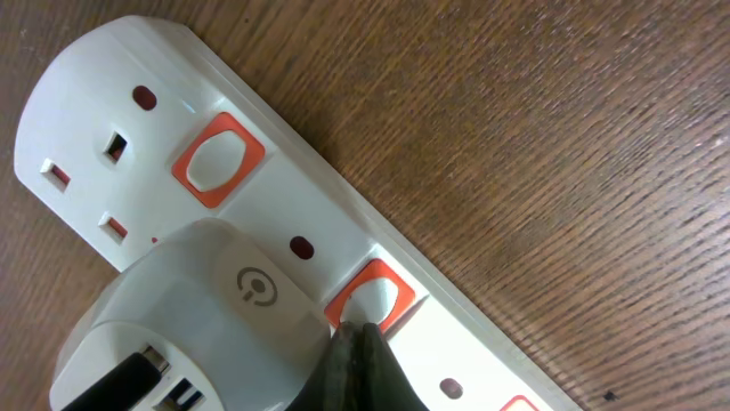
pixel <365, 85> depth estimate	10.4 centimeters.
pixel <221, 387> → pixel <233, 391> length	0.2 centimeters.
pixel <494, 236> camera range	10.9 centimeters.
